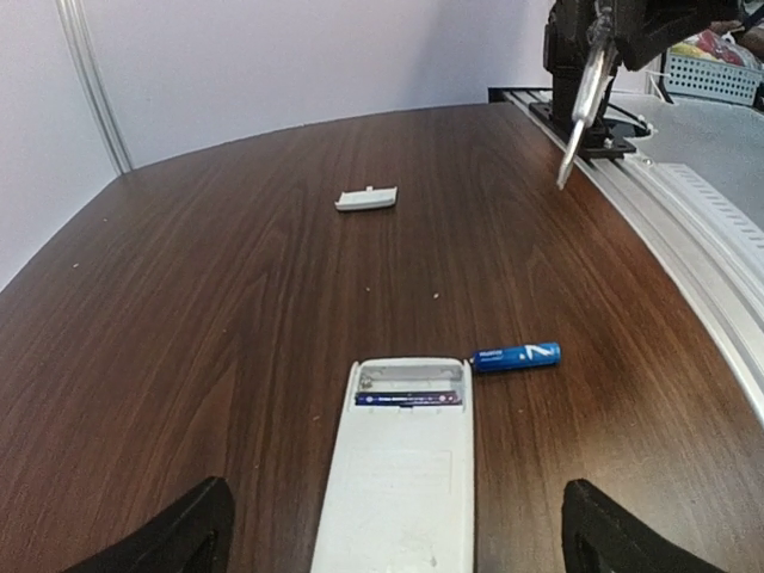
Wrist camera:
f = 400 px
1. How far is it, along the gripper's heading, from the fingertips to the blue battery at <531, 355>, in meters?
0.09 m
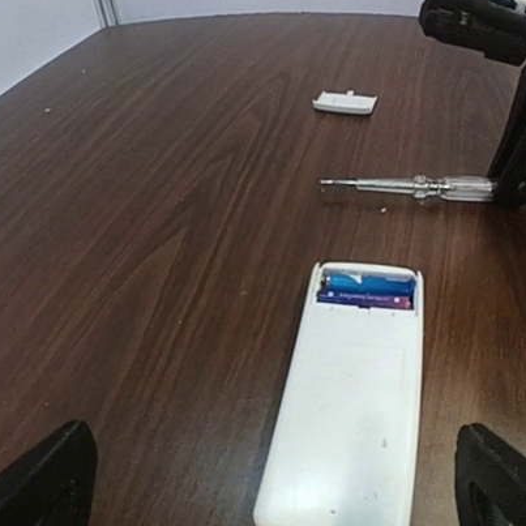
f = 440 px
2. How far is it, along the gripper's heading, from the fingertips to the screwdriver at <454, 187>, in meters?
0.18 m
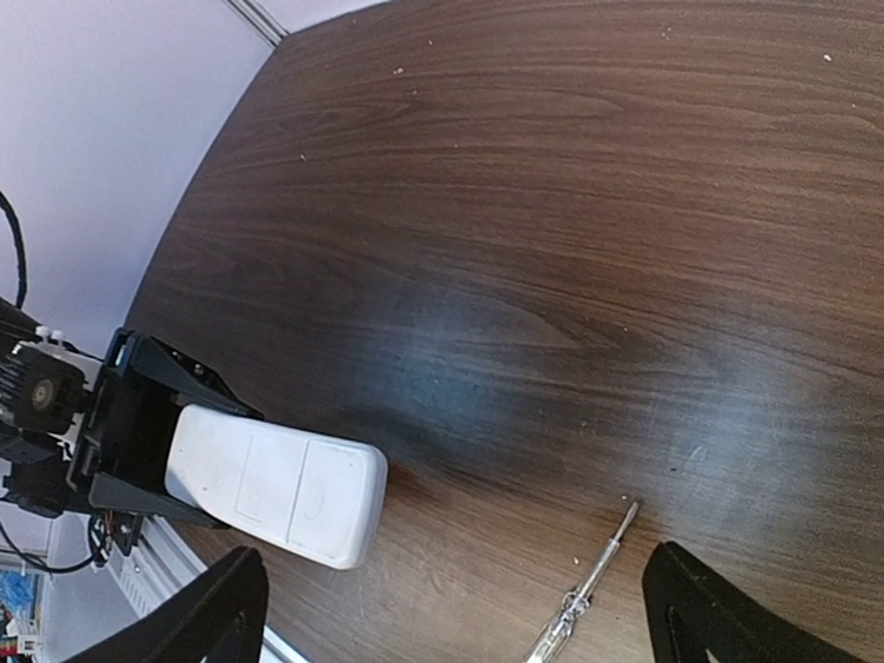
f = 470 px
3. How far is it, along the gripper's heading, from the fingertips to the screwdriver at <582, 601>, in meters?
0.07 m
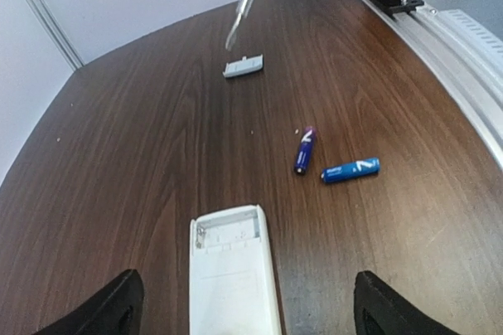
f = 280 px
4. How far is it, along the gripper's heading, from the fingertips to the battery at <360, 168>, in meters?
0.10 m
